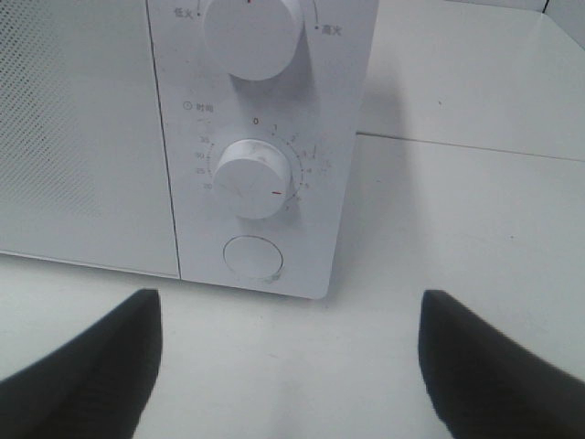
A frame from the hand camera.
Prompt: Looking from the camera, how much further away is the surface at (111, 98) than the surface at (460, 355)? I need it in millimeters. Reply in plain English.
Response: The gap is 119 mm.

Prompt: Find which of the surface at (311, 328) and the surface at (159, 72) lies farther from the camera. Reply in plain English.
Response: The more distant is the surface at (311, 328).

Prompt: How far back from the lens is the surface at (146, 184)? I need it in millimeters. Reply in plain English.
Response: Somewhere near 246 mm.

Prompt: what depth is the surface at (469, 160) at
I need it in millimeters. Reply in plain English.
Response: 460 mm or so.

